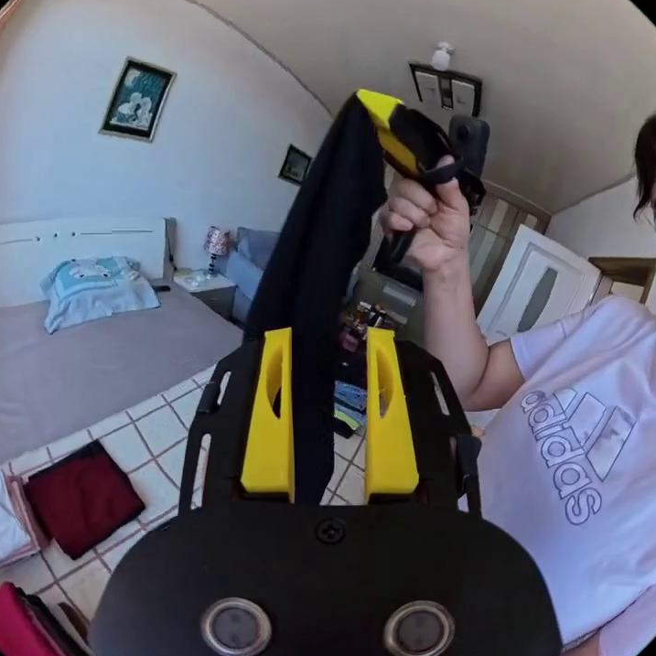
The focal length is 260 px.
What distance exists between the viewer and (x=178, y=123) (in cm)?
165.0

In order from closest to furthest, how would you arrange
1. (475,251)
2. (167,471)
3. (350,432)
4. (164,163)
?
1. (167,471)
2. (350,432)
3. (164,163)
4. (475,251)

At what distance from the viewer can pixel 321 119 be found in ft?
10.630

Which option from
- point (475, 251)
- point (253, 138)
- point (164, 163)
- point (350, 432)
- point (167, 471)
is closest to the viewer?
point (167, 471)

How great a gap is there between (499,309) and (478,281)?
207.0cm

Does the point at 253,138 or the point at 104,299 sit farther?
the point at 253,138

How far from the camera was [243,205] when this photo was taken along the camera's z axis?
2.889 metres

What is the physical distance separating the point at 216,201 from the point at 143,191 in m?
0.895

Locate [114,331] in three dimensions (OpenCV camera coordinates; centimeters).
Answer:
(-137.3, 1.6, 130.5)

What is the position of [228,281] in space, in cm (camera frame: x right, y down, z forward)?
(-117.5, -55.5, 285.8)

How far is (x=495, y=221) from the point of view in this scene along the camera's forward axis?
380.8 cm

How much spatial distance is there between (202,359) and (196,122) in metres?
2.256

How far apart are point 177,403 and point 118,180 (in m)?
1.946

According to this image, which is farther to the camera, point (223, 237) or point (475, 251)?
point (475, 251)

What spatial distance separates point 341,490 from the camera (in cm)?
95.6

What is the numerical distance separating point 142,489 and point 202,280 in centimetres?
234.1

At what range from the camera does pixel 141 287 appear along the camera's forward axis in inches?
67.23

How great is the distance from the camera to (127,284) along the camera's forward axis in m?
1.590

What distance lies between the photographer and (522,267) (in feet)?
7.270

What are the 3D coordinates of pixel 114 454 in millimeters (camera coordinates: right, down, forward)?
(-811, 479, 695)

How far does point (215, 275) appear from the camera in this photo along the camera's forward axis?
2.836 meters

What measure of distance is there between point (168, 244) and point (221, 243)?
600 mm

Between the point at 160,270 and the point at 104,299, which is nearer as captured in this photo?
the point at 104,299
